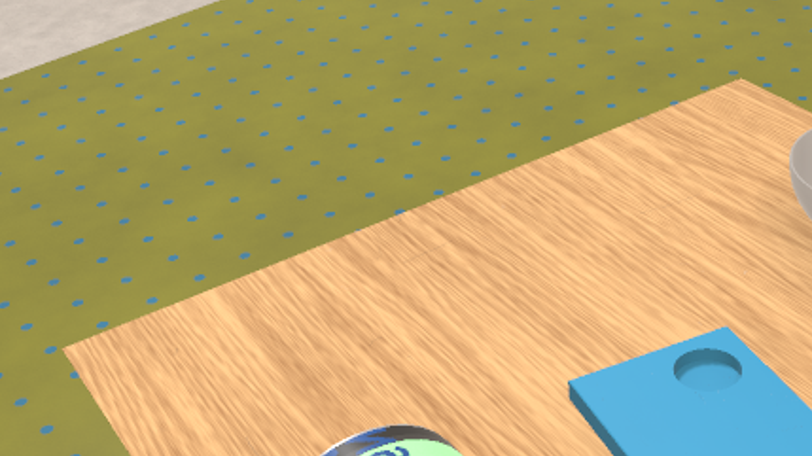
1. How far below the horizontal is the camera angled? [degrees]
32
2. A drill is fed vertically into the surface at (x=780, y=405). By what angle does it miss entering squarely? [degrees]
0
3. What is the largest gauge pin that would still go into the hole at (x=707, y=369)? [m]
0.03
